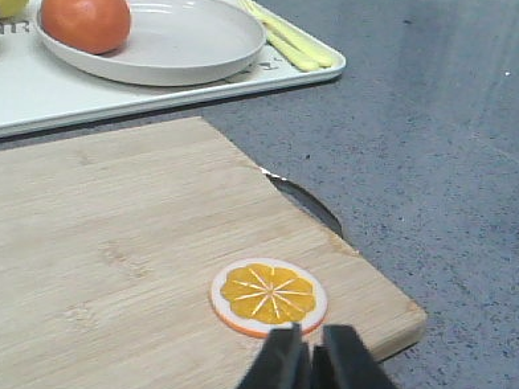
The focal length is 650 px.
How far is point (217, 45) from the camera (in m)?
0.629
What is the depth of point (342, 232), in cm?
40.5
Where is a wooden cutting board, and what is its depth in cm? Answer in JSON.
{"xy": [61, 352], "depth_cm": 28.0}
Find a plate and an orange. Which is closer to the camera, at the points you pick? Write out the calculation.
Plate: pixel (191, 39), depth ≈ 63.2 cm
Orange: pixel (258, 294), depth ≈ 32.0 cm
Compare the depths: 32.0 < 63.2
Closer: orange
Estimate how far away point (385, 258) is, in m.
0.393
